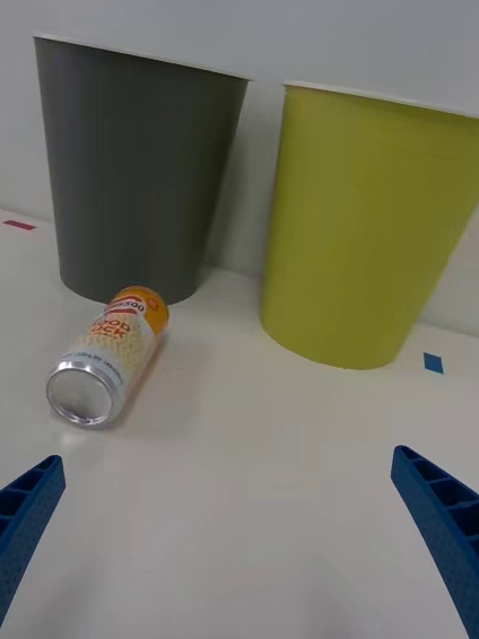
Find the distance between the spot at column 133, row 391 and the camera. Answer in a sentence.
The z-distance from the camera to the spot at column 133, row 391 is 34.2 cm.
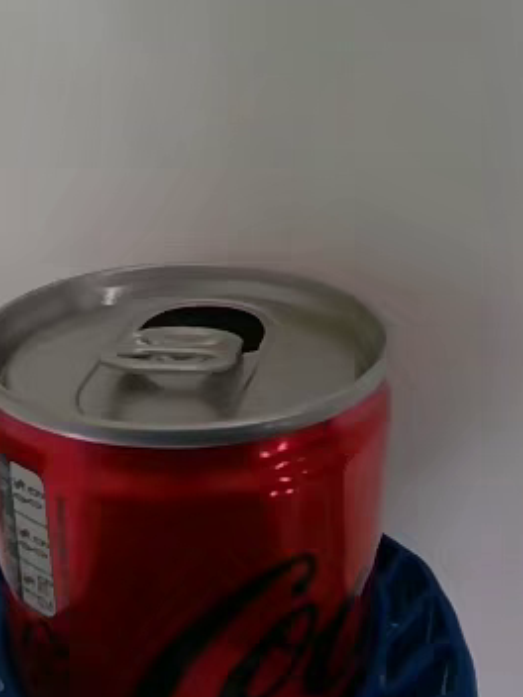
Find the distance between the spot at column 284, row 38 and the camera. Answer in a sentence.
The z-distance from the camera to the spot at column 284, row 38 is 11.3 cm.
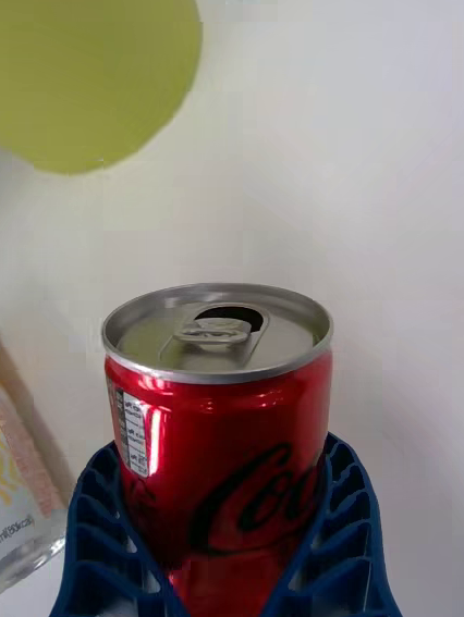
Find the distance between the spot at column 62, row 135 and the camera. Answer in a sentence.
The z-distance from the camera to the spot at column 62, row 135 is 22.9 cm.
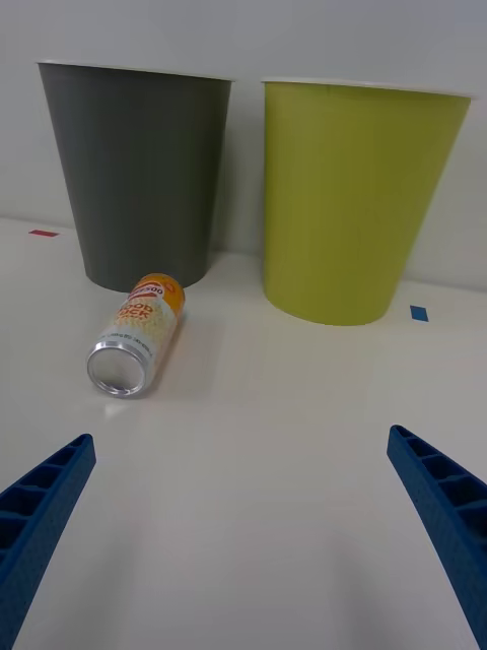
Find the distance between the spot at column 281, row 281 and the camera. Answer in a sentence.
The z-distance from the camera to the spot at column 281, row 281 is 44.7 cm.
